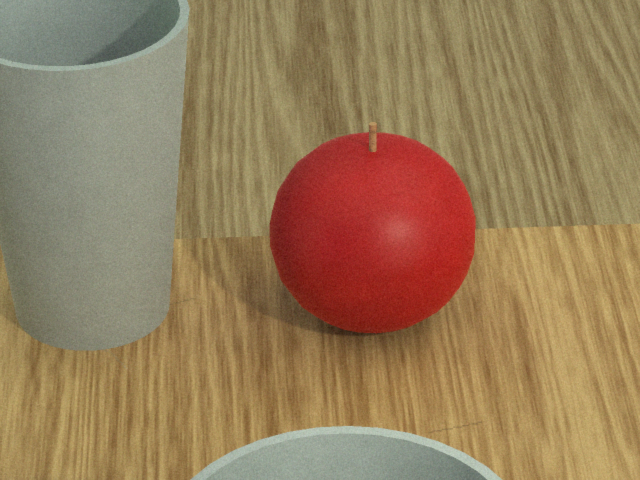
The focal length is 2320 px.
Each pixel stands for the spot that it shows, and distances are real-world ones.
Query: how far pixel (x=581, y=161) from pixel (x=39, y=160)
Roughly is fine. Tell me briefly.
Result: ~177 cm
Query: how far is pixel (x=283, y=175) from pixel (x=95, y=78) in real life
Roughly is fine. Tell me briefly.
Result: They're about 173 cm apart.
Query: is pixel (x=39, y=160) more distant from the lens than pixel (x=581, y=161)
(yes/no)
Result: no
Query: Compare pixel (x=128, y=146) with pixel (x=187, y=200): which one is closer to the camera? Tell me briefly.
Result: That's pixel (x=128, y=146).
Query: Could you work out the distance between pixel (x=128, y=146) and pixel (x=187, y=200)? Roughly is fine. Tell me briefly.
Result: Around 167 cm.
